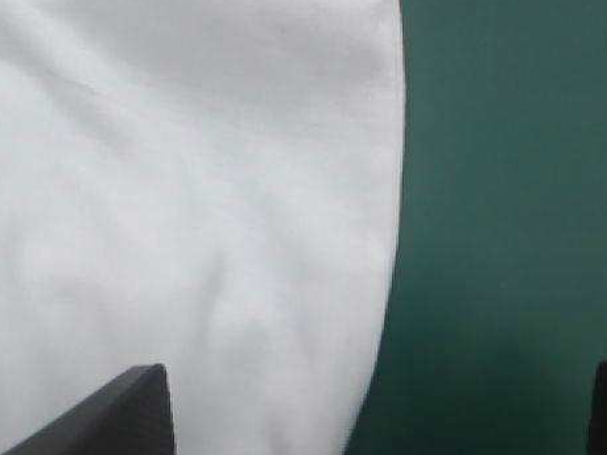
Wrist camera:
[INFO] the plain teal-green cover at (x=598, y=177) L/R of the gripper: right
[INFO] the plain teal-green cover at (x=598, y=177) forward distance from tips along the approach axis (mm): 67
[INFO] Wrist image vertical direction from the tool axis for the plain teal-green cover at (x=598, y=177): up
